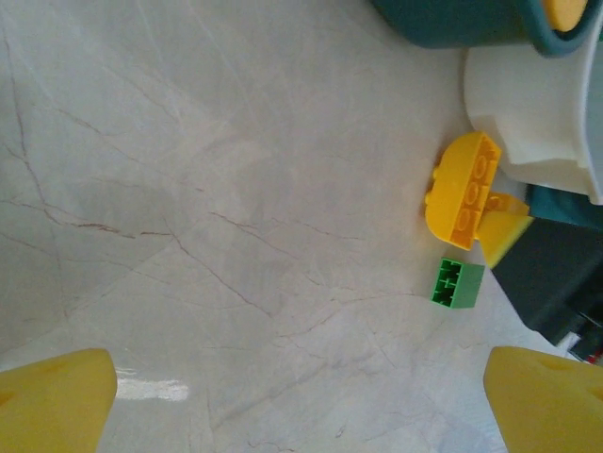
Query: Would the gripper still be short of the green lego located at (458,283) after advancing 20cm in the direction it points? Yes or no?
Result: no
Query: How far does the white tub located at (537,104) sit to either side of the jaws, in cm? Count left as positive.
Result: -12.1
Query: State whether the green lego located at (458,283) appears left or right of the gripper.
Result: right
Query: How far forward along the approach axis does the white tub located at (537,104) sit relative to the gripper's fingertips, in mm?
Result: 124
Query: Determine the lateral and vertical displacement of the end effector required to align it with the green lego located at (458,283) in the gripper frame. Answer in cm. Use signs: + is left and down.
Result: (-10.5, 6.6)
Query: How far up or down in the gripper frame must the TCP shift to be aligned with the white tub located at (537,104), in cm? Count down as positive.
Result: -4.7
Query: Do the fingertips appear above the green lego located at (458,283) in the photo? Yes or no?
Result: no
